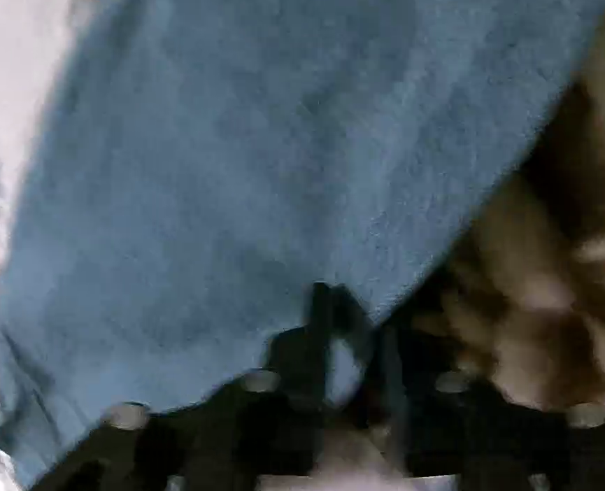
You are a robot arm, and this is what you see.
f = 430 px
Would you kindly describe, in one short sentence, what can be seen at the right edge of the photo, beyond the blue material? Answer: There is a soft-looking, mottled brown and tan surface there.
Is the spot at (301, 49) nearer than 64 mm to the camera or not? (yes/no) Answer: No.
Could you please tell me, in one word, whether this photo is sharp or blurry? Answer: Blurry
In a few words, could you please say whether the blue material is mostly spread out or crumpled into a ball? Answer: Mostly spread out
